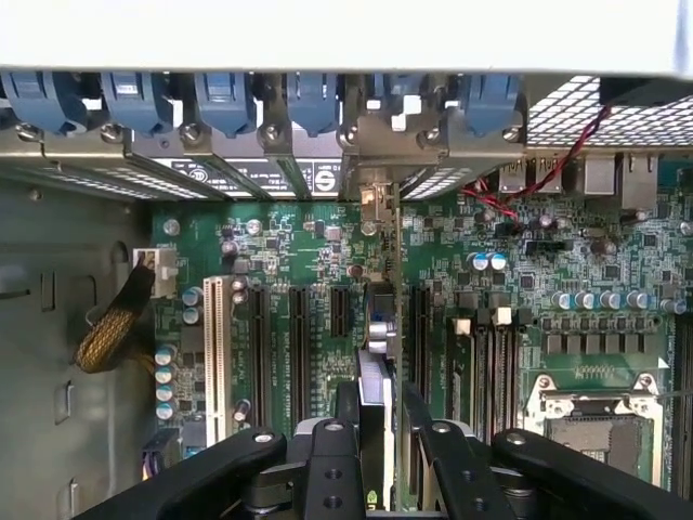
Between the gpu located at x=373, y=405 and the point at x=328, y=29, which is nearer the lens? Pretty sure it's the point at x=328, y=29.
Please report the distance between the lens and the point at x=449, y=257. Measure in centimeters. About 22.0 centimeters.
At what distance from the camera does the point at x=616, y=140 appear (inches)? 6.8 inches.
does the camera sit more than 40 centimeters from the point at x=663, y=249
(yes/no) No
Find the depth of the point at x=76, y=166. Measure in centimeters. About 11.7 centimeters.
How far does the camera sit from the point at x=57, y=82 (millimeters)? Around 92 millimeters.
